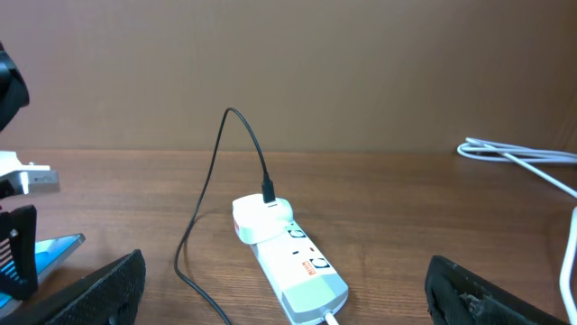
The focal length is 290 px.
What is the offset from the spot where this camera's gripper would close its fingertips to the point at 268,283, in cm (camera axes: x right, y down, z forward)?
(-1.9, 9.8, 22.6)

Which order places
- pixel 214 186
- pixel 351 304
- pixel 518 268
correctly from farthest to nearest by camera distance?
pixel 214 186 > pixel 518 268 > pixel 351 304

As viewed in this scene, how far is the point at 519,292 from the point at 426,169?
0.923 ft

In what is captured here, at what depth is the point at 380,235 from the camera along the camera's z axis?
0.389 metres

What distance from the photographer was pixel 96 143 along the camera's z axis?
26.98 inches

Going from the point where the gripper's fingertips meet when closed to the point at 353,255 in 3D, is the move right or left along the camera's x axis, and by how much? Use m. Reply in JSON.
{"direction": "right", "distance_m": 0.084}

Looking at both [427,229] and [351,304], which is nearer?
[351,304]

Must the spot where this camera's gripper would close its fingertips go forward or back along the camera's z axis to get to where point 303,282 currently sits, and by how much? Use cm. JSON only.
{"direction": "forward", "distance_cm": 19.5}

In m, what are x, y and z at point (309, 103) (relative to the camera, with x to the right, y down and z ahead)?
(0.050, -0.120, 0.604)

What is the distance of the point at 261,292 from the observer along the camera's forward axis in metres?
0.311

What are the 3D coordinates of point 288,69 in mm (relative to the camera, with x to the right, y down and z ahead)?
(5, -181, 577)

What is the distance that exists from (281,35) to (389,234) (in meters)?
0.397

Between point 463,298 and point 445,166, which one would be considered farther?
point 445,166

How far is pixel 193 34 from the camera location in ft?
1.838

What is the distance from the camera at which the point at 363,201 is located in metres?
0.462

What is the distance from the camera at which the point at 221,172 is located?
563 millimetres

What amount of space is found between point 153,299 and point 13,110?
22.2cm

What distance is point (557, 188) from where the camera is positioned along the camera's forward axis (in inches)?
19.15

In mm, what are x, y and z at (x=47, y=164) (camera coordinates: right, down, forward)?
(-506, 6, 615)

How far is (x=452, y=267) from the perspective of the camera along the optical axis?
82 millimetres

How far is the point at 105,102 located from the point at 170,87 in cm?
15.9

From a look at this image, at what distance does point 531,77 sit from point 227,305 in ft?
2.148

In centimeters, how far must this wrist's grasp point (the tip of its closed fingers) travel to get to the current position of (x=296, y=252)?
24.3

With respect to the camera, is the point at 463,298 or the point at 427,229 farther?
the point at 427,229

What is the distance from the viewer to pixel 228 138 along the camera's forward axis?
0.653 m

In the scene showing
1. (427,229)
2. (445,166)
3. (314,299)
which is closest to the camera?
(314,299)
